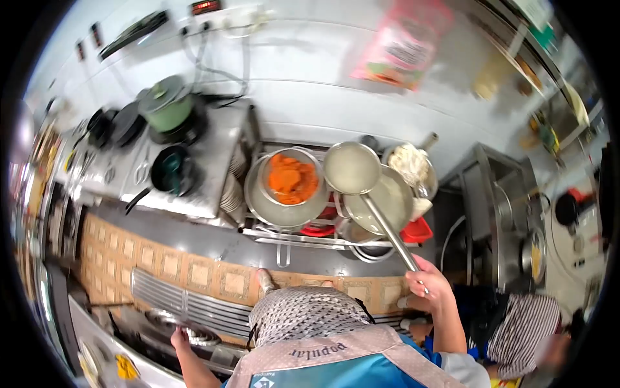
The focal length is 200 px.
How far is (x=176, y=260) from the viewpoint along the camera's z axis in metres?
1.250

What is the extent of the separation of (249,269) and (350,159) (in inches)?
45.47

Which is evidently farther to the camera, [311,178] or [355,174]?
[311,178]

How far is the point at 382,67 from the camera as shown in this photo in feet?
1.804

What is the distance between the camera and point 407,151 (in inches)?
41.38

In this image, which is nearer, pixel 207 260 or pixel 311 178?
pixel 311 178

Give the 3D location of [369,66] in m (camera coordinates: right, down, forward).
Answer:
(0.197, -0.445, 0.578)

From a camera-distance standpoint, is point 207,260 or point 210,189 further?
point 207,260

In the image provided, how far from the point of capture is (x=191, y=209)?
2.133 feet

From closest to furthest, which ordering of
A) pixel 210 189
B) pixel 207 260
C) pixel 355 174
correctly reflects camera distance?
pixel 355 174 < pixel 210 189 < pixel 207 260

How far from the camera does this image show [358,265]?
1434mm

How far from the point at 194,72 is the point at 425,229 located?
1408mm

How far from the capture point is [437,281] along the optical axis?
32.7 cm

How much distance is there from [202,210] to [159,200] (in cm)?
24.6

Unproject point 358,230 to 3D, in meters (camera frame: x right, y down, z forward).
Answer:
(0.324, 0.270, 1.389)

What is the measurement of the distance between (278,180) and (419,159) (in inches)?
31.28

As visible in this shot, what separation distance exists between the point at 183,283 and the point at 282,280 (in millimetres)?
805

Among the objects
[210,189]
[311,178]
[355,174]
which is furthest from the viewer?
[311,178]

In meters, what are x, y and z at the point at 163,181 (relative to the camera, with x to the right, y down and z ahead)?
(-0.636, -0.049, 0.667)

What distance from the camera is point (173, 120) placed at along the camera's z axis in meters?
0.642

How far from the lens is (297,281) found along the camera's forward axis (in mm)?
1324

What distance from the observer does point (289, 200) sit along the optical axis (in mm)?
840

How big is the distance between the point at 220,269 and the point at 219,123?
1.031 m
